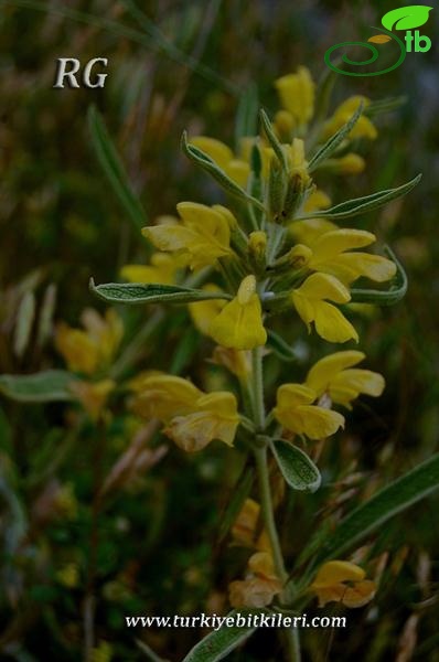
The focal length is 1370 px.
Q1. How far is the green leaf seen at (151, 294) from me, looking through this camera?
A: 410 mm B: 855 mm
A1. A

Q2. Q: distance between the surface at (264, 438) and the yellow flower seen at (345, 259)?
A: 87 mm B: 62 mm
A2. B

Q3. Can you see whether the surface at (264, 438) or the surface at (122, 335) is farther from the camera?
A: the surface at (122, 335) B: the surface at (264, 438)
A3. A

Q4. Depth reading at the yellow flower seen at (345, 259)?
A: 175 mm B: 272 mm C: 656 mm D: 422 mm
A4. D

